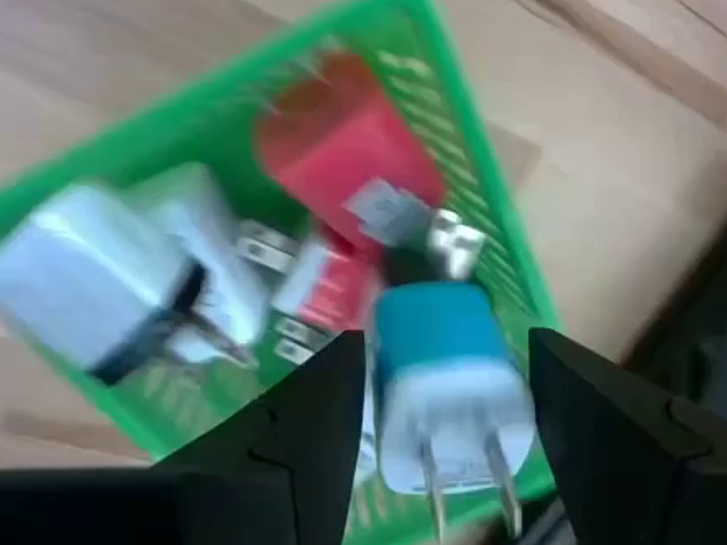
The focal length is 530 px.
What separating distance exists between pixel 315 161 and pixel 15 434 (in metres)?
0.17

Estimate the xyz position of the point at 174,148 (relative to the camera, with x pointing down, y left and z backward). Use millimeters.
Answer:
(-36, 54, -159)

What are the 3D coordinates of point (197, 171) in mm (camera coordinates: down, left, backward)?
(-28, 45, -151)

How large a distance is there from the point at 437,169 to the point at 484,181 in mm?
24

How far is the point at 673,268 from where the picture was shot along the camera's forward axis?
7.98 inches

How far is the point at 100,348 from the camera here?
0.375ft

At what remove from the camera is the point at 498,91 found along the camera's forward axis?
0.539ft

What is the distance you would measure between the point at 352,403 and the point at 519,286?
70 millimetres

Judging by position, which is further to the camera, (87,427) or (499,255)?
(87,427)

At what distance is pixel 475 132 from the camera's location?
0.11m

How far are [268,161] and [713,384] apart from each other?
6.84 inches

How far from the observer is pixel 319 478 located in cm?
7.2

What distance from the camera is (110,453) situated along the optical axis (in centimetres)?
22.3

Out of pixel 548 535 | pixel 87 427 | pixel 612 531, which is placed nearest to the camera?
pixel 612 531

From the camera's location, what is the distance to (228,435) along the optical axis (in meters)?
0.07

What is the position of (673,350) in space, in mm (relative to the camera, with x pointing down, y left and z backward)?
(31, -122, -200)

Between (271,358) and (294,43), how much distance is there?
116 mm

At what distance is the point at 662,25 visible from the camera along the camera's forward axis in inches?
6.21

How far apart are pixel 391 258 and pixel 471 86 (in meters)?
0.06

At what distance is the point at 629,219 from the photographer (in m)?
0.19

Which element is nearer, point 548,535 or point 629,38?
point 629,38

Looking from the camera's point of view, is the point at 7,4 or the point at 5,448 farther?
the point at 5,448

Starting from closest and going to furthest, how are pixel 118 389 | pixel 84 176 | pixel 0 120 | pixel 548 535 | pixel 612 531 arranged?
1. pixel 612 531
2. pixel 84 176
3. pixel 118 389
4. pixel 0 120
5. pixel 548 535
